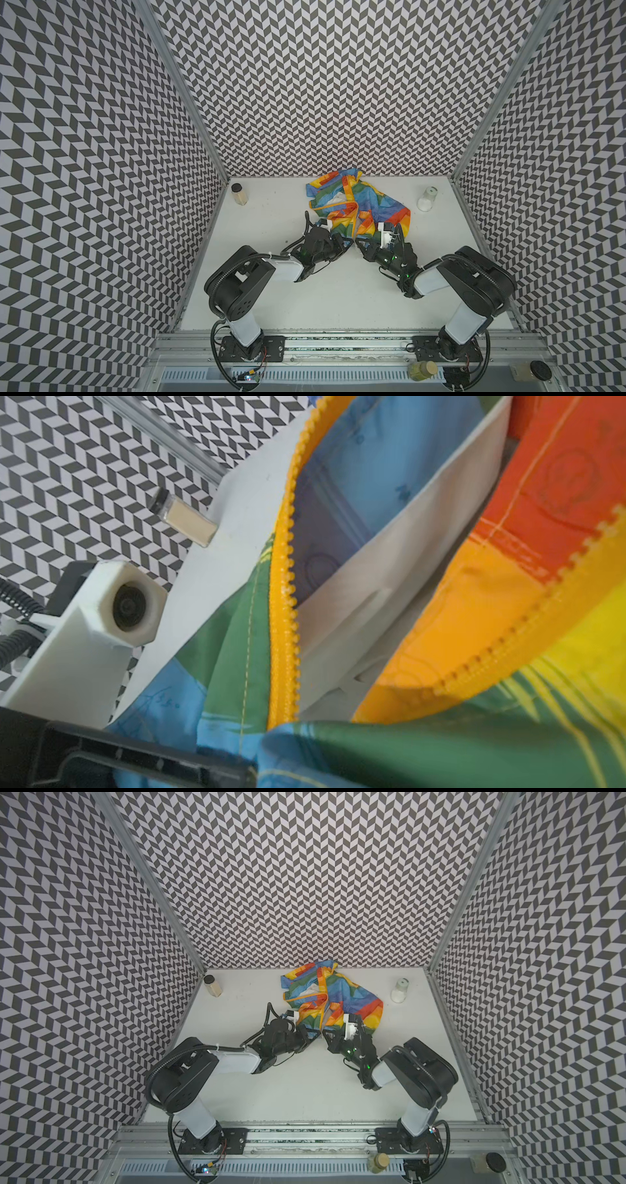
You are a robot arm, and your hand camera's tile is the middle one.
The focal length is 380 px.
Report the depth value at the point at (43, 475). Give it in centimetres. 61.6cm.
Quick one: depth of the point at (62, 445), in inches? 25.3in.
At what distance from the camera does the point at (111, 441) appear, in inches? 27.8in.
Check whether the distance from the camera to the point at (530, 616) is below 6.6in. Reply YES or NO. YES.
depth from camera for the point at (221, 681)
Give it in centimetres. 13.3cm.
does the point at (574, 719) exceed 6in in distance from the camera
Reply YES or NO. NO.
